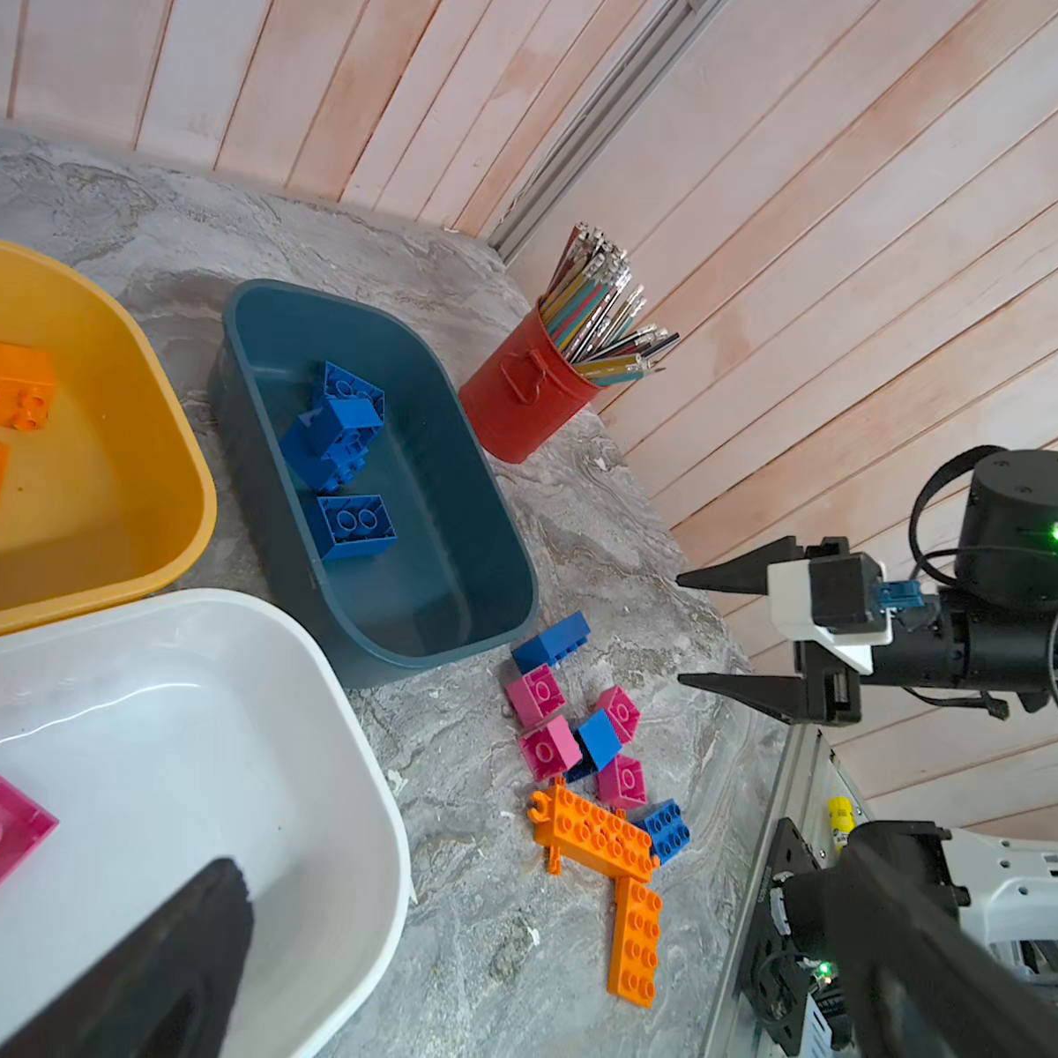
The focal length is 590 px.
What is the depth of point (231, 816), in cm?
27.2
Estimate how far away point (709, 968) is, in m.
0.45
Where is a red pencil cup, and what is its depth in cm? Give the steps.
Position in the image: (527, 391)
Edge pixels: (490, 357), (556, 429)
Apparent span = √((556 − 490)² + (429 − 357)²) = 98 px
Actual span ≈ 8.4 cm
Distance from the camera = focal length × actual span ÷ apparent span = 590 × 8.4 ÷ 98 = 50.6 cm
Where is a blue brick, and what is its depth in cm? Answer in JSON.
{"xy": [550, 648], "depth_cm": 44.2}
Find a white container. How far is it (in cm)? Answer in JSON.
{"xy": [162, 714], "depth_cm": 27.0}
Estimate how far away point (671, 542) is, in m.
0.76
